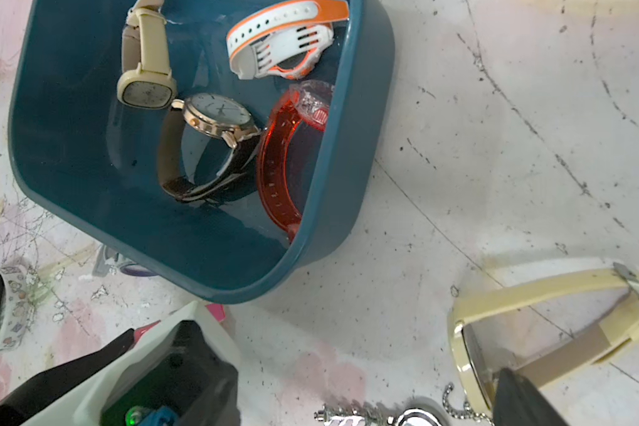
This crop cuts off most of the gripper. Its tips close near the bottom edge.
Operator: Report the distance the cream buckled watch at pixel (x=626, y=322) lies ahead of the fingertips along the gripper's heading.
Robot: 5.2 cm
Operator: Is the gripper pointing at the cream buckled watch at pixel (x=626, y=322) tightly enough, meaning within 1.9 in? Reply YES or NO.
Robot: NO
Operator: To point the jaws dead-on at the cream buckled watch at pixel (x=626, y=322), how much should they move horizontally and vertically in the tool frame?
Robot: 9.6 cm right / 3.0 cm down
